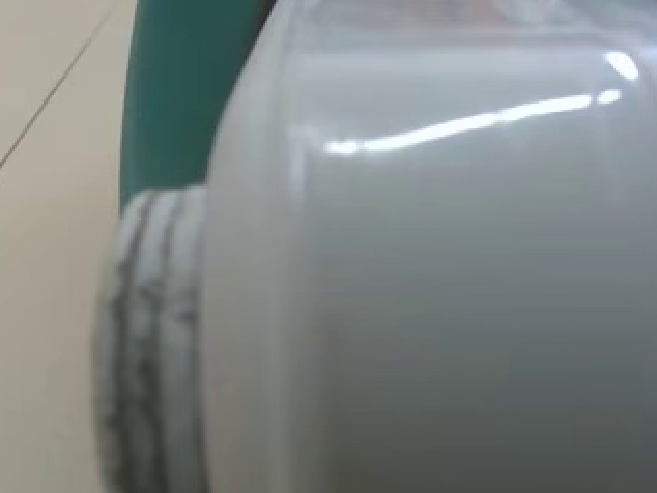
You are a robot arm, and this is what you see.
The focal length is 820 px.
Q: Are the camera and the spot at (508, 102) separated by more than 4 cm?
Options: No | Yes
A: Yes
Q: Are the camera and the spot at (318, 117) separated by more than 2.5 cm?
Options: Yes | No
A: Yes
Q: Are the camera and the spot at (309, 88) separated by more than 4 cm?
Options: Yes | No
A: Yes
